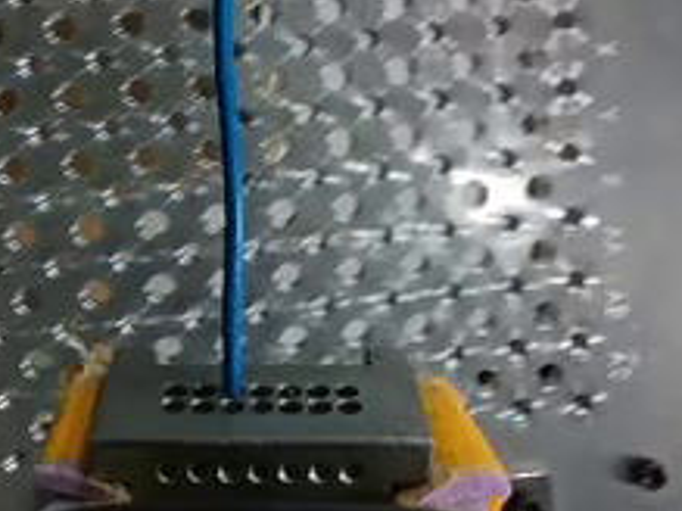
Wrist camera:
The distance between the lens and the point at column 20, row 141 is 271 mm.
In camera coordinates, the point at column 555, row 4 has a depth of 292 mm.
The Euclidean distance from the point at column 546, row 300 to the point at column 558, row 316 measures 7 mm.
